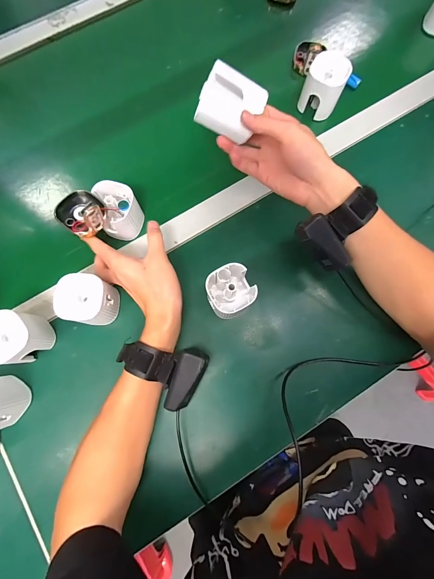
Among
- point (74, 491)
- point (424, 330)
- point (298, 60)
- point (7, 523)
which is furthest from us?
point (298, 60)

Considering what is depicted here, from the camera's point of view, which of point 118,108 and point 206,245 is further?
point 118,108

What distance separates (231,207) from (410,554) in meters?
0.39

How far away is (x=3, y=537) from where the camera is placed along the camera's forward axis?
378 millimetres

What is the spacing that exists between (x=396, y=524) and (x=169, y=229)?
15.25 inches

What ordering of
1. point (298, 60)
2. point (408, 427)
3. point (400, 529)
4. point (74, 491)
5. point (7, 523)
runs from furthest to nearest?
point (408, 427) → point (298, 60) → point (7, 523) → point (74, 491) → point (400, 529)

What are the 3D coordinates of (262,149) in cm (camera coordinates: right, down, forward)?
(5.8, -17.7, 35.8)

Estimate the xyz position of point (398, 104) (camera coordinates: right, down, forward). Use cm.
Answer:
(28.9, -29.5, 45.1)

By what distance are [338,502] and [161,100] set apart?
57.1cm

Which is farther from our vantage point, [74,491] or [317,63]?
[317,63]

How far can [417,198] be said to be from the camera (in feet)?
1.40

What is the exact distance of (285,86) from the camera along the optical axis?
1.557 feet

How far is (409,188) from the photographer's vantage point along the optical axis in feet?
1.41

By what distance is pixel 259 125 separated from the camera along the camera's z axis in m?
0.29

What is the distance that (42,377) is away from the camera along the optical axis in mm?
365

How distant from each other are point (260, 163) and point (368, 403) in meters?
1.14

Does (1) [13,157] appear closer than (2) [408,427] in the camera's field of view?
Yes

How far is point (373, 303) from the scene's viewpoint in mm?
364

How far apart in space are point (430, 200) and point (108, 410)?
0.52 m

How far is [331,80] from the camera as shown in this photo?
41.3 centimetres

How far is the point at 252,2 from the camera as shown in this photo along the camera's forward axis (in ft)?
1.75

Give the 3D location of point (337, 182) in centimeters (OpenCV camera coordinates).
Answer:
(13.0, -11.6, 30.6)

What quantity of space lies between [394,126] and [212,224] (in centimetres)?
34.1
